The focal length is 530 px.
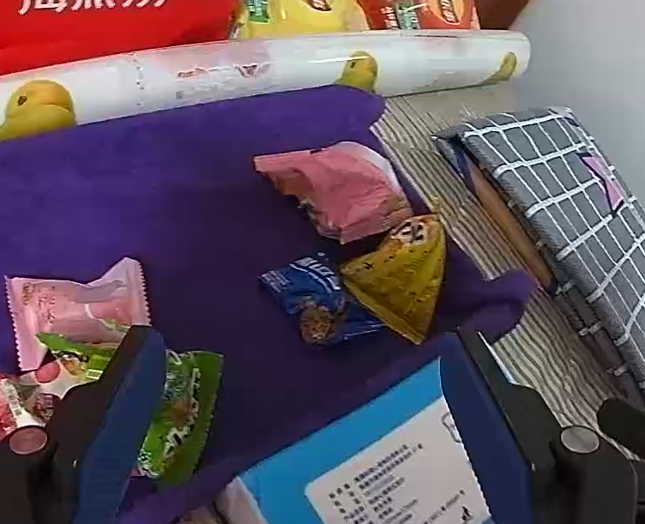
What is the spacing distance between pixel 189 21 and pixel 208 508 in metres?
0.30

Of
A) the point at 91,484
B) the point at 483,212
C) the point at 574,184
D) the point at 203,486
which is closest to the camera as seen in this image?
the point at 91,484

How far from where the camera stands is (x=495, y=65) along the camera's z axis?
525mm

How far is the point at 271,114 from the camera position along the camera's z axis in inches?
13.71

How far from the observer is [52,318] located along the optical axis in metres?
0.22

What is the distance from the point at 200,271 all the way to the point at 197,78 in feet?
0.39

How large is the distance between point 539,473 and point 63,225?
269mm

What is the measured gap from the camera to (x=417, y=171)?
436 millimetres

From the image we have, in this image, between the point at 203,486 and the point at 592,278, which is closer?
the point at 203,486

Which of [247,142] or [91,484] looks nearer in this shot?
[91,484]

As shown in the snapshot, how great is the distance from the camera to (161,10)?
0.980ft

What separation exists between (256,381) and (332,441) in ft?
0.24

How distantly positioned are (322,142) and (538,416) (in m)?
0.30

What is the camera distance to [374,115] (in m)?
0.38

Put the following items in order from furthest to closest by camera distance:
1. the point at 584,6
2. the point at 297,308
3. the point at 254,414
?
the point at 584,6 > the point at 297,308 > the point at 254,414

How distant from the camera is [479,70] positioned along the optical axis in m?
0.51

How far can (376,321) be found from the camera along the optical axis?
0.32m

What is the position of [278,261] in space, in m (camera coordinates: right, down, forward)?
(-0.027, 0.000, 0.319)

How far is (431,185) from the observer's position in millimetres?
433

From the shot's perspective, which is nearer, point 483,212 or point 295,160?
point 295,160

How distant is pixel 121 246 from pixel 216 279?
57 mm

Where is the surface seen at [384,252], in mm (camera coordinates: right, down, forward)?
(36, -5, 302)

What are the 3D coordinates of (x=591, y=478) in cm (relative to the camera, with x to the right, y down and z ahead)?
(4.0, 3.4, 6.7)
